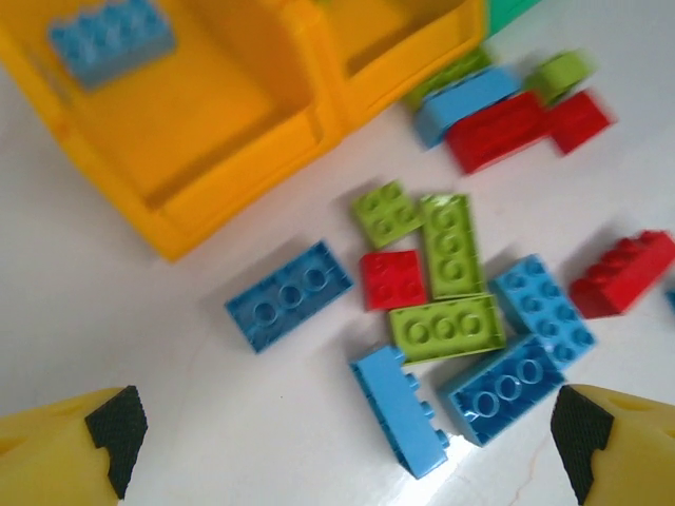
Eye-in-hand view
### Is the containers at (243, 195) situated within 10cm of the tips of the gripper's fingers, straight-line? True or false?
False

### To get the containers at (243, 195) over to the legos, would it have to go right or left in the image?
Right

